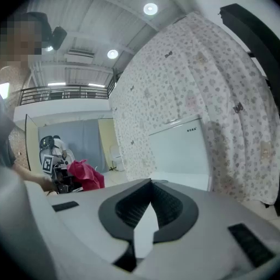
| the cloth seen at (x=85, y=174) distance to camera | 244 millimeters |
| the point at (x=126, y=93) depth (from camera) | 1118 millimeters |
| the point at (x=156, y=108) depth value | 759 millimeters |
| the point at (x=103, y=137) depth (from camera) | 2755 millimeters |
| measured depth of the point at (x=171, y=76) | 575 millimeters |
